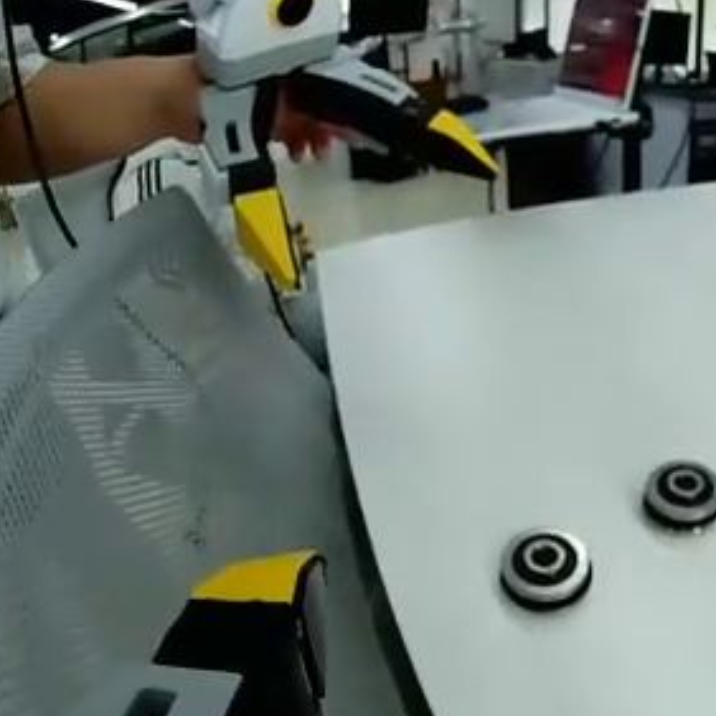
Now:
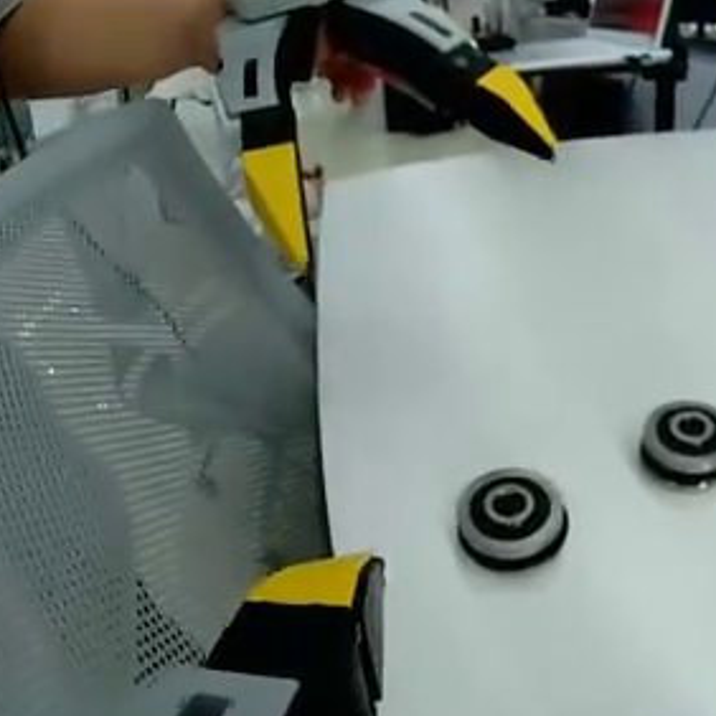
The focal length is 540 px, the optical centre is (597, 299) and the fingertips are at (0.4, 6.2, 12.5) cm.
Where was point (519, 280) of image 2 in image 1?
[514, 350]
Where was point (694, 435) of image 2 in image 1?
[688, 490]
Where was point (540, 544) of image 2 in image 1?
[571, 588]
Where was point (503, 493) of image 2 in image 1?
[539, 547]
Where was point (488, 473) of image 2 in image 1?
[524, 531]
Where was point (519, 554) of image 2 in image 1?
[554, 597]
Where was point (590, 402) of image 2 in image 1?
[594, 463]
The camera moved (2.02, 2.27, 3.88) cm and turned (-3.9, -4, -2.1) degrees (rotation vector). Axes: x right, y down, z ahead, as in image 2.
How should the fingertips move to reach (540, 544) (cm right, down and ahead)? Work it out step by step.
In image 1: (571, 588)
Lens distortion: significant, but it mostly cancels in the depth
Corrected for the turn = (571, 588) rotated by (3.9, 4, 2.1) degrees = (599, 541)
Shift in x = 599 - 540 = 59 px
Pixels from centre = 599 - 597 = 2 px
Depth = (focal length * move right - pixels from centre * move ahead) / shift = (540 * 2.02 - 2 * 3.88) / 59 = (1090.8 - 7.76) / 59 = 1083.04 / 59 = 18.4 cm
Right of the camera ≈ -2.1 cm
Down from the camera ≈ 9.0 cm
Offset = (right, down, depth) - fingertips = (-2.1, 9.0, 18.4) - (0.4, 6.2, 12.5) = (-2.5, 2.8, 5.9) cm
Between the fingers? no
